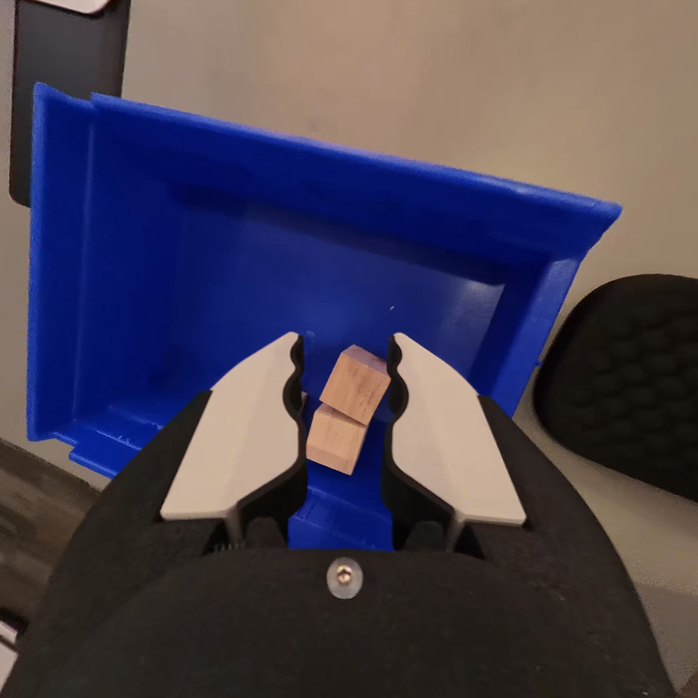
Input: Tell me the distance from the viewpoint to the blue plastic bin at (135, 265).
Output: Around 239 mm.
Input: Next, the distance between the blue plastic bin at (135, 265) and the grey table at (420, 82).
Output: Just about 239 mm.
Input: The surface at (20, 658) — depth?
Output: Close to 43 mm.
Input: Can you estimate how far the surface at (519, 413) is from the surface at (152, 328)?
Output: I'd say 304 mm.
